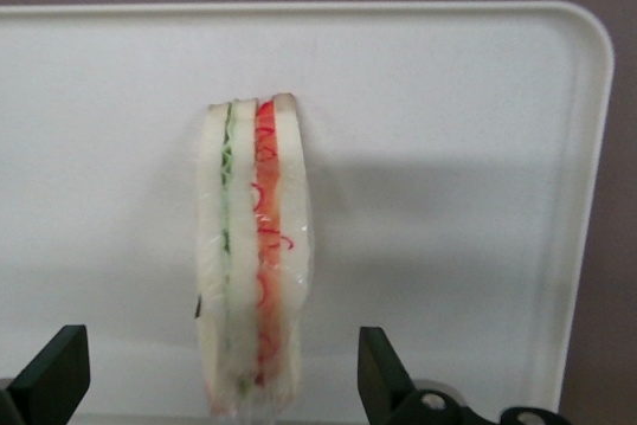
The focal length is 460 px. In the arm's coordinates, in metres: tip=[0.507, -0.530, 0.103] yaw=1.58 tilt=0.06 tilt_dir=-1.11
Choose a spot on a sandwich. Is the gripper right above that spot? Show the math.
Sandwich: pixel (255, 264)
Spot straight below the gripper: (234, 304)
Error right in the picture ≈ 0.008 m
Error up in the picture ≈ 0.016 m
Picture right, in the arm's axes = (cos(yaw), sin(yaw)) = (cos(1.58), sin(1.58)) = (-0.009, 1.000)
Picture up, in the arm's axes = (-sin(yaw), cos(yaw)) = (-1.000, -0.009)
Move = error right * picture right + error up * picture up = 0.008 * (-0.009, 1.000) + 0.016 * (-1.000, -0.009) = (-0.016, 0.008) m
Goal = tip + move = (0.507, -0.530) + (-0.016, 0.008) = (0.491, -0.522) m
Length of the move = sqrt((-0.016)^2 + 0.008^2) = 0.018 m
Lined up (within 0.02 m)? 0.018 < 0.02, so yes
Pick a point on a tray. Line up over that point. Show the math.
Tray: pixel (23, 156)
Spot straight below the gripper: (234, 304)
Error right in the picture ≈ -0.129 m
Error up in the picture ≈ 0.050 m
Picture right, in the arm's axes = (cos(yaw), sin(yaw)) = (cos(1.58), sin(1.58)) = (-0.009, 1.000)
Picture up, in the arm's axes = (-sin(yaw), cos(yaw)) = (-1.000, -0.009)
Move = error right * picture right + error up * picture up = -0.129 * (-0.009, 1.000) + 0.050 * (-1.000, -0.009) = (-0.049, -0.129) m
Goal = tip + move = (0.507, -0.530) + (-0.049, -0.129) = (0.458, -0.659) m
Length of the move = sqrt((-0.049)^2 + (-0.129)^2) = 0.138 m
Lined up already (within 0.02 m)? 0.138 >= 0.02, so no
